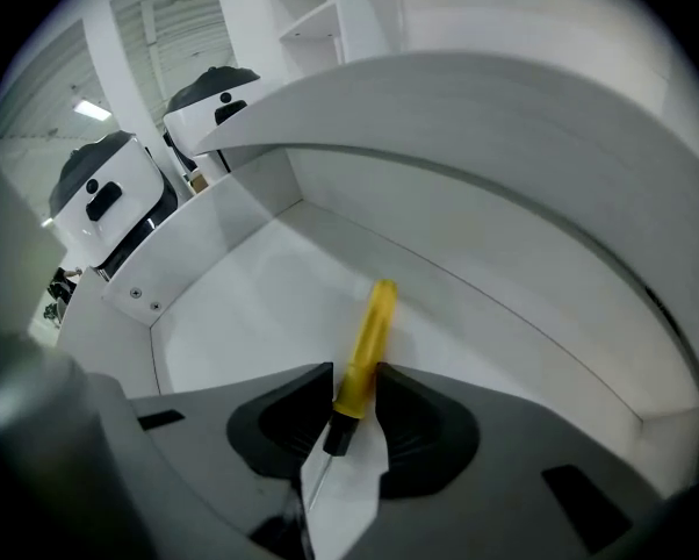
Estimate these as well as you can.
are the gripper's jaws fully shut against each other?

no, there's a gap between them.

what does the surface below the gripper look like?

it's a plain white surface with raised white sides.

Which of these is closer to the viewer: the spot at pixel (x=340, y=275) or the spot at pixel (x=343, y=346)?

the spot at pixel (x=343, y=346)

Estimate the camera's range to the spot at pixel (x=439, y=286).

Close to 11.8 centimetres.

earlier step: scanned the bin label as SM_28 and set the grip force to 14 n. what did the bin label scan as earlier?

the bin label scanned as SM_28.

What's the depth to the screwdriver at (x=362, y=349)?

About 11.0 centimetres from the camera.

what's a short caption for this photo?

yellow screwdriver between gripper jaws

